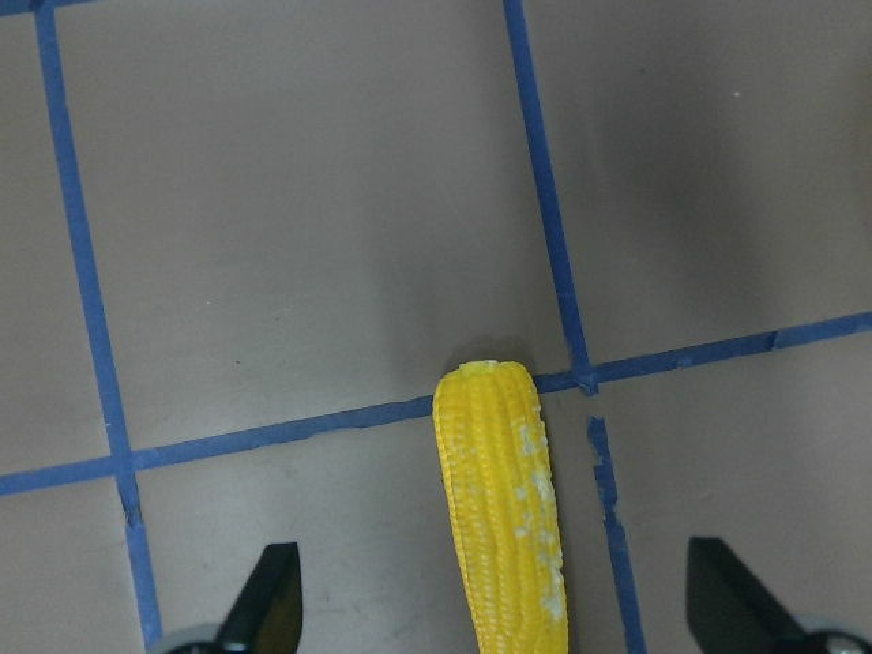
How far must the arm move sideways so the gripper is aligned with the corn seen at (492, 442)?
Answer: right: 1.1 cm
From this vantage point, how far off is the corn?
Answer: 28.4 cm
